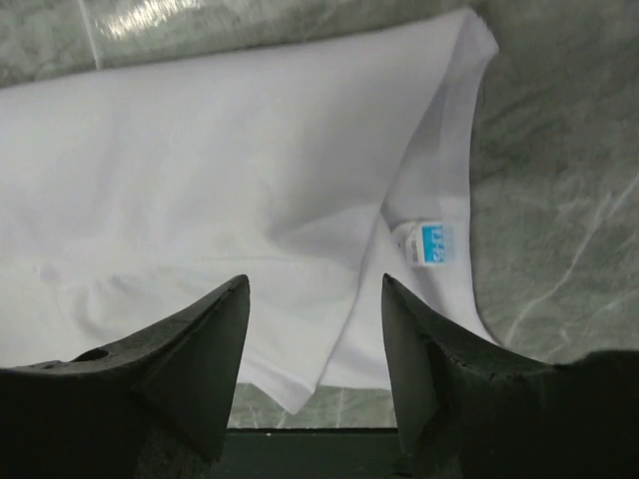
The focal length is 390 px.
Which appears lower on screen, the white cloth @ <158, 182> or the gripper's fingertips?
the gripper's fingertips
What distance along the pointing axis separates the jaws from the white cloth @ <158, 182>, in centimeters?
around 7.0 cm
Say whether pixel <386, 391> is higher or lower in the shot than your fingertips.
lower
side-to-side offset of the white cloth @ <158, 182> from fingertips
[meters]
0.083 m to the left
